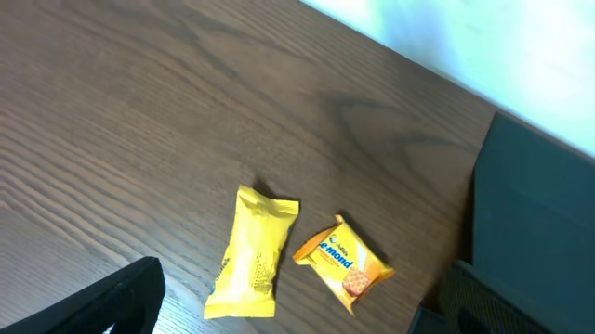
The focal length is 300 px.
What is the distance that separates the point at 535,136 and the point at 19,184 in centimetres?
56.5

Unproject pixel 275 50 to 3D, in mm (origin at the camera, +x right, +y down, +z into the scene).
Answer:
(-28, -135, 348)

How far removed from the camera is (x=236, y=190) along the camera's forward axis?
312 mm

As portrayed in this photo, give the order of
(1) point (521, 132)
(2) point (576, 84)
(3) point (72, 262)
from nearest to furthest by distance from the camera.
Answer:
(3) point (72, 262)
(2) point (576, 84)
(1) point (521, 132)

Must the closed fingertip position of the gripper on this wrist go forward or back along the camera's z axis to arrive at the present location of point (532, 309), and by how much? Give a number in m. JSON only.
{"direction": "back", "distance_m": 0.032}

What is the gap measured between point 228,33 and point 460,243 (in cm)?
35.0

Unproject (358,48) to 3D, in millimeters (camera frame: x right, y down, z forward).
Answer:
(70, -142, 359)

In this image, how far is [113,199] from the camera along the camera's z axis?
0.298 meters

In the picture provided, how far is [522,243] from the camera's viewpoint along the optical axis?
299 mm

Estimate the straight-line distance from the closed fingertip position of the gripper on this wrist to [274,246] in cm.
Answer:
18.8

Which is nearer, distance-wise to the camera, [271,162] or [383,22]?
[271,162]

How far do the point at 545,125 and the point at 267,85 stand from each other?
0.340 m

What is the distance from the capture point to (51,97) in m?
0.312

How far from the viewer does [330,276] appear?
281mm

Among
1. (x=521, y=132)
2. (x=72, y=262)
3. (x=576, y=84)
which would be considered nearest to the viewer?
(x=72, y=262)

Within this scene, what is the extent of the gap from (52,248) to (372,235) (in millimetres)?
313

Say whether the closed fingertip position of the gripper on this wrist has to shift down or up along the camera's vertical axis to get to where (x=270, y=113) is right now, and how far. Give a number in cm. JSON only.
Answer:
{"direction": "up", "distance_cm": 9.3}

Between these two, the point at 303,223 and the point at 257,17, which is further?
the point at 257,17

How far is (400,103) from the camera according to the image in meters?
0.350

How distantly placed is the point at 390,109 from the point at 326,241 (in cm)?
17.0

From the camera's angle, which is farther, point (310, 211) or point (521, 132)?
point (521, 132)

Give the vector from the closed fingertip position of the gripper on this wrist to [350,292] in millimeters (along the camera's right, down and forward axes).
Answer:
(48, 83, 184)

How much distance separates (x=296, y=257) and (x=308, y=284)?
1.22 inches

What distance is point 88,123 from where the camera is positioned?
1.018 ft

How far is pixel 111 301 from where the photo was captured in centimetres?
7.0

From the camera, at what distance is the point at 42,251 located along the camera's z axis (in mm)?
283

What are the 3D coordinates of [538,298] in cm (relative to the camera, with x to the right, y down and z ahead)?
(21.3, 11.7, 26.7)
